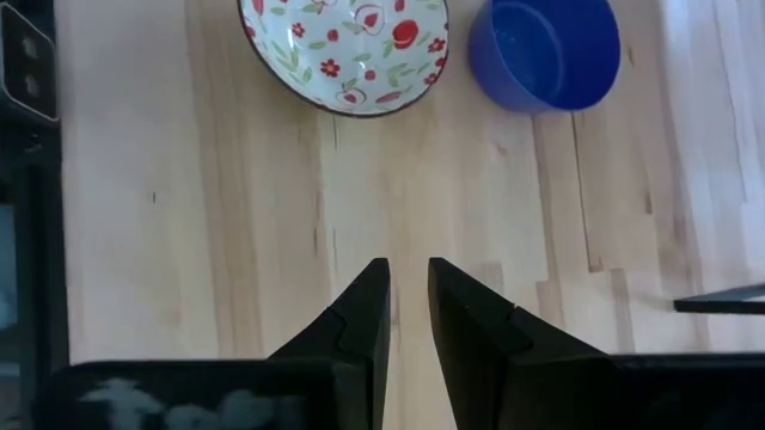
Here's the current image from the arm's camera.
| left or right the blue bowl @ (543, 47) | Right |
| left or right the floral mini bowl @ (354, 51) | Left |
| distance camera to the blue bowl @ (543, 47) | 32.8 centimetres |
| gripper advance to level with the floral mini bowl @ (354, 51) | 18.5 centimetres |
